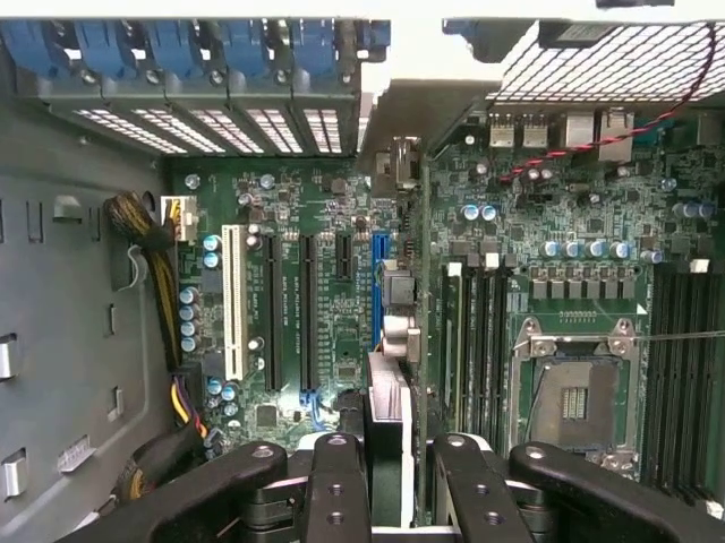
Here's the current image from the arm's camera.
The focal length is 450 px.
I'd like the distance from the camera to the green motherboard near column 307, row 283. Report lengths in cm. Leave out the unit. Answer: 24.5
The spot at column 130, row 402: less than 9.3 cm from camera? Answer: No
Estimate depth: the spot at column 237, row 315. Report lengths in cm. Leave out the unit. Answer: 24.2
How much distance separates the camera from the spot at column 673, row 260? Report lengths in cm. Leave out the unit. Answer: 24.6
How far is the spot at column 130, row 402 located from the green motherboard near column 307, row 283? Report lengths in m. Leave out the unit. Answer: 0.105
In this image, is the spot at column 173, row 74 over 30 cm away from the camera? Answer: No
